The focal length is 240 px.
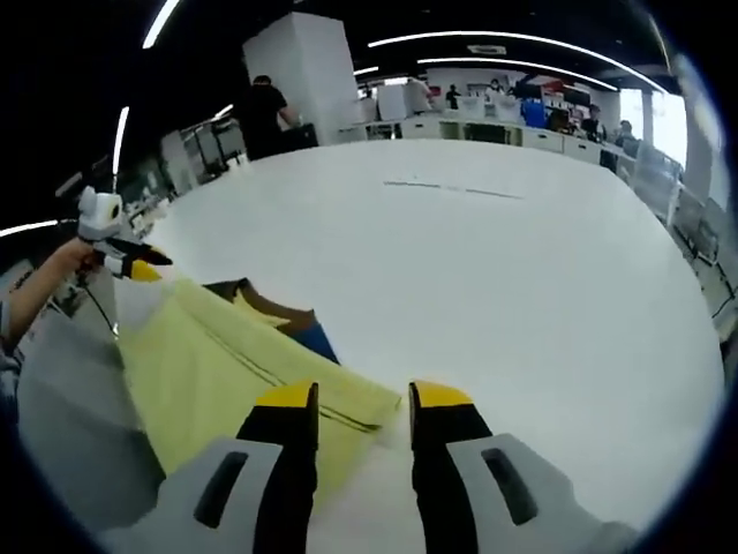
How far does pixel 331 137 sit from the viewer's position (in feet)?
8.57

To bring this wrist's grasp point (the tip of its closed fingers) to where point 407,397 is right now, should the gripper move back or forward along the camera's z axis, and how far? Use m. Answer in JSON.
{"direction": "forward", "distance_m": 0.025}

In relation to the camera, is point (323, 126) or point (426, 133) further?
point (323, 126)

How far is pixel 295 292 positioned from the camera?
263 millimetres

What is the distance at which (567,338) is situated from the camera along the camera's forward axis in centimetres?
15.0

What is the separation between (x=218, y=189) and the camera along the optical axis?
0.95 metres

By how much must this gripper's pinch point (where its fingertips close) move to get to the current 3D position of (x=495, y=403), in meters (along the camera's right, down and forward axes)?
(0.078, 0.031, 0.006)

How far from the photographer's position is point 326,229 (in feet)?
1.23

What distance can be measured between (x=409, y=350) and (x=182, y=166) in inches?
258.24

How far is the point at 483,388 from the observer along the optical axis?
14.5 cm

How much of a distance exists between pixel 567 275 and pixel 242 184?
106.5cm

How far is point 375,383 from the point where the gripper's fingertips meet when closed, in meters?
0.04

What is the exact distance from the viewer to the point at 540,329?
16.7cm

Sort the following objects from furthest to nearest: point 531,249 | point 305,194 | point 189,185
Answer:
point 189,185, point 305,194, point 531,249

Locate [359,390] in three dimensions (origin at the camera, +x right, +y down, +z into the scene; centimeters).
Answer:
(-0.4, 7.6, 15.3)

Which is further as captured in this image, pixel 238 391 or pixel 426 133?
pixel 426 133

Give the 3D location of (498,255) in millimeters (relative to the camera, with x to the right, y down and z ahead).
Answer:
(155, -25, 252)

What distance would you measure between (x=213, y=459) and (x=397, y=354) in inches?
6.04

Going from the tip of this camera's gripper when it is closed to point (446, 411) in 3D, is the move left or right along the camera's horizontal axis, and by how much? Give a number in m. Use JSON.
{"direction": "right", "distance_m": 0.020}

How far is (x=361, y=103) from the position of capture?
214.3 centimetres

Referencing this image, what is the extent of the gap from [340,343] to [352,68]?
378.8 cm

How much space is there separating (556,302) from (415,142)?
0.89 m

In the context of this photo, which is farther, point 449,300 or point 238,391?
point 449,300

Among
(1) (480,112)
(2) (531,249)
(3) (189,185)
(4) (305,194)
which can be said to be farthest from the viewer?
(3) (189,185)

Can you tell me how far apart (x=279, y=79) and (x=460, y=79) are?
4916 millimetres

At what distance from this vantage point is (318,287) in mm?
263

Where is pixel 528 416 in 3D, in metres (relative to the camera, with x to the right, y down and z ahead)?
(0.111, 0.094, 0.117)
